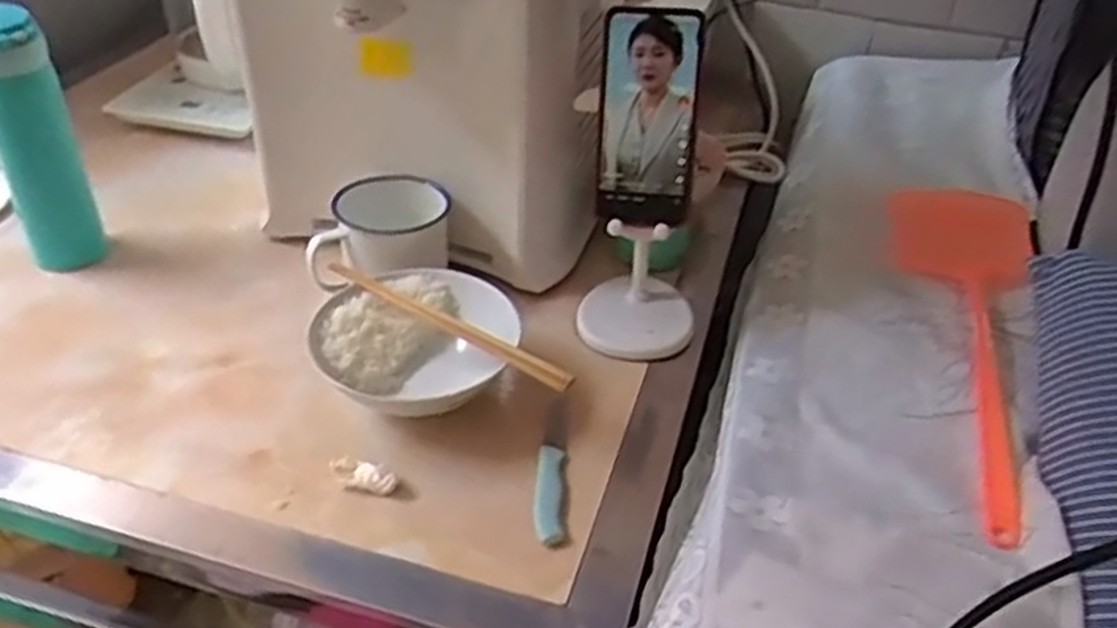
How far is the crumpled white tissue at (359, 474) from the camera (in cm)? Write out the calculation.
Opposite edges: (328, 467), (399, 483)
Real span ≈ 5.0 cm
Span in the image = √((399 − 328)² + (483 − 467)²) = 73 px
Focal length ≈ 910 px
Distance = focal length × real span / span in the image = 910 × 5.0 / 73 = 62.3 cm
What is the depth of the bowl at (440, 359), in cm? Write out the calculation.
Opposite edges: (305, 340), (521, 340)
Real span ≈ 16.5 cm
Span in the image = 521 − 305 = 216 px
Distance = focal length × real span / span in the image = 910 × 16.5 / 216 = 69.5 cm
